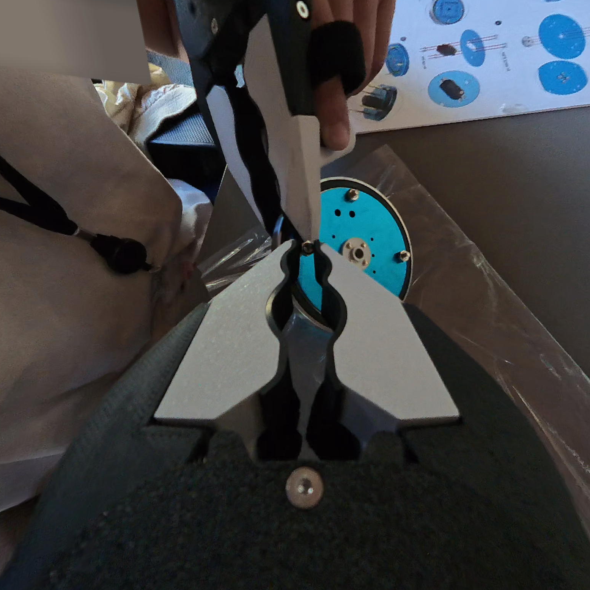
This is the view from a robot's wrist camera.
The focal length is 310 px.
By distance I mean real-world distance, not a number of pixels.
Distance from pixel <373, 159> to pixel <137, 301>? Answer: Going straight from pixel <137, 301> to pixel <373, 159> covers 24.7 centimeters.
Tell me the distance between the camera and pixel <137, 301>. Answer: From the viewpoint of this photo, pixel <137, 301> is 29.7 centimeters away.
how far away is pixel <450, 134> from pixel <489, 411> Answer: Pixel <450, 134> lies at a distance from pixel <489, 411> of about 23.6 centimeters.
